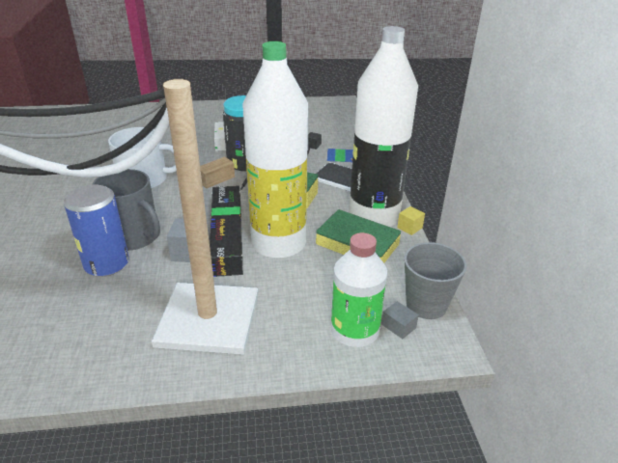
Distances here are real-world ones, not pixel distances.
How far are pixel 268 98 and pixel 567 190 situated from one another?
24.03 inches

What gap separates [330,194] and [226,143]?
22.5 centimetres

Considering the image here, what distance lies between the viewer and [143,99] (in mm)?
529

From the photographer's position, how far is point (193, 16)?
12.356 feet

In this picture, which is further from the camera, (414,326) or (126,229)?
(126,229)

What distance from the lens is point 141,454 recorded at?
1.407 meters

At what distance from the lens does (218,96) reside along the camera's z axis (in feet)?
11.088

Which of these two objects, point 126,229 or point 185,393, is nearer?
point 185,393

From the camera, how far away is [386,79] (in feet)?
2.454

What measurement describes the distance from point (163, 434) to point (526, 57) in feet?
4.249

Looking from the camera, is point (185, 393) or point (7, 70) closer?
point (185, 393)

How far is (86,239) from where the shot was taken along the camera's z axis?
73.6 centimetres

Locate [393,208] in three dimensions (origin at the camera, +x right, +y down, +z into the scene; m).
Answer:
(0.139, -0.037, 0.873)

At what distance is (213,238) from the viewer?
798 millimetres

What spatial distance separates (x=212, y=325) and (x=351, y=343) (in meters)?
0.180

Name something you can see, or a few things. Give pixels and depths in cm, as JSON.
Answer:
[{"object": "cup", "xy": [435, 266], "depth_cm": 74.1}, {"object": "block", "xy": [216, 172], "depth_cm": 98.1}]

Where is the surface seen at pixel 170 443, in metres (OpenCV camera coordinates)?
(-0.374, 0.571, 1.436)

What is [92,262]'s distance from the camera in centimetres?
76.1
